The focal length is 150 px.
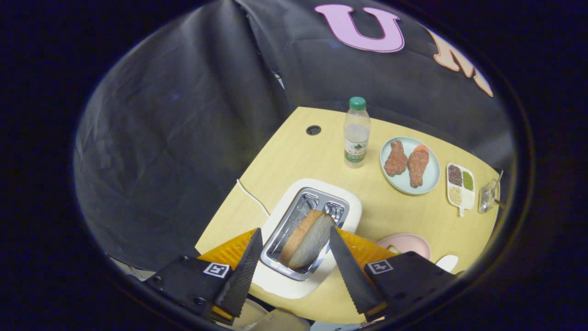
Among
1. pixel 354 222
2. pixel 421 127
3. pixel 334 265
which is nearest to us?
pixel 334 265

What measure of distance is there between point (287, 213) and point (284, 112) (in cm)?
68.2

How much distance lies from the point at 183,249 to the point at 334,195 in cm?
95.1

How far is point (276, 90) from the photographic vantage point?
635 mm

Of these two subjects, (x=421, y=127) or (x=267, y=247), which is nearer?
(x=267, y=247)

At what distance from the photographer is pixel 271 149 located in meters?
0.56

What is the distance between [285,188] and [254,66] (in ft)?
2.00

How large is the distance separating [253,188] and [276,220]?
0.29m

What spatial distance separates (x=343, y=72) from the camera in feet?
1.42

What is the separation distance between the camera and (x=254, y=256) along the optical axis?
10.0 centimetres

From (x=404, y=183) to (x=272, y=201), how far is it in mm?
390

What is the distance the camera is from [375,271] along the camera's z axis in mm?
53

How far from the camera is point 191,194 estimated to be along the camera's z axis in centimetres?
56.5

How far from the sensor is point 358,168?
1.359ft

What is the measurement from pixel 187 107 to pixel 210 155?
26.6 centimetres

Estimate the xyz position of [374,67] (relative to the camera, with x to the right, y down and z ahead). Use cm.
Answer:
(26.8, -41.5, 34.8)

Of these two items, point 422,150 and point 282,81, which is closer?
point 422,150

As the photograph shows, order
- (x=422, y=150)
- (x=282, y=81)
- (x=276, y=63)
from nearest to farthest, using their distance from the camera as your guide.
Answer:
(x=422, y=150) < (x=276, y=63) < (x=282, y=81)

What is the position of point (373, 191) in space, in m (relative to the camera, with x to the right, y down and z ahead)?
(0.202, 0.060, 0.363)

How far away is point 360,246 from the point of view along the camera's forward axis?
0.09 meters

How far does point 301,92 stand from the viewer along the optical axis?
62.2cm

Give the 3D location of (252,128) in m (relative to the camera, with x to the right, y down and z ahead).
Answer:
(-0.222, -0.244, 0.690)

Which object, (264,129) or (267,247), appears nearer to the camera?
(267,247)
